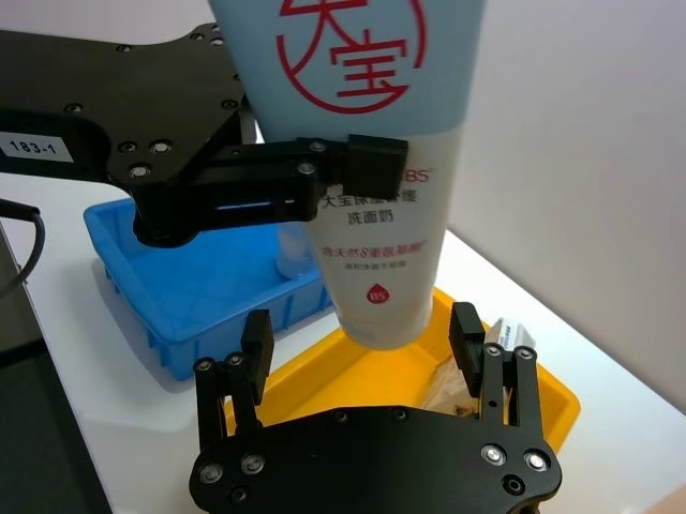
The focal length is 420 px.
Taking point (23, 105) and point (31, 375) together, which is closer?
point (23, 105)

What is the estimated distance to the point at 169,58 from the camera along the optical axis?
0.14 m

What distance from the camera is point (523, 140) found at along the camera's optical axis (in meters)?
0.48

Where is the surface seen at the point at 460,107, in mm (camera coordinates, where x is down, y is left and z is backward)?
(-44, -34, -125)

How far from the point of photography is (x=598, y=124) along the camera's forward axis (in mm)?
417

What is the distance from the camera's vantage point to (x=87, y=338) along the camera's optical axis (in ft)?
1.17

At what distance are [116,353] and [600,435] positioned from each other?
1.476 feet

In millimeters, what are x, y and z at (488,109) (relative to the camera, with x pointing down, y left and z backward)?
(-175, -171, -499)

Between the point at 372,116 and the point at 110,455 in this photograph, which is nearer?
the point at 372,116

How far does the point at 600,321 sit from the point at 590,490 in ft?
0.66

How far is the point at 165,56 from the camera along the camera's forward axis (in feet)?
0.47

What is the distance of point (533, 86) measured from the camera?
1.478 ft

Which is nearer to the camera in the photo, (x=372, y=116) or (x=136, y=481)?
(x=372, y=116)

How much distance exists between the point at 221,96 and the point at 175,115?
0.65 inches

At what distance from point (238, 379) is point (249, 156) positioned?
2.60 inches

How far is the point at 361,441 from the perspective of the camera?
93mm

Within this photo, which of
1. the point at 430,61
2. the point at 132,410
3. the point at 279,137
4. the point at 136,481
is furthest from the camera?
the point at 132,410

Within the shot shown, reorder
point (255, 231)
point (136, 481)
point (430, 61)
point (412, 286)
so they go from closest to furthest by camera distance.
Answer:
point (430, 61)
point (412, 286)
point (136, 481)
point (255, 231)

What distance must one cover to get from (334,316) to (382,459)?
34.4 cm

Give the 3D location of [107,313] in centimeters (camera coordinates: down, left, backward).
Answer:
(5.2, 21.5, -37.9)

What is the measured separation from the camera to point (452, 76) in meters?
0.12

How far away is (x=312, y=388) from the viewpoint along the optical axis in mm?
346

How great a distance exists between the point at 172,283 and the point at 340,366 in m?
0.19
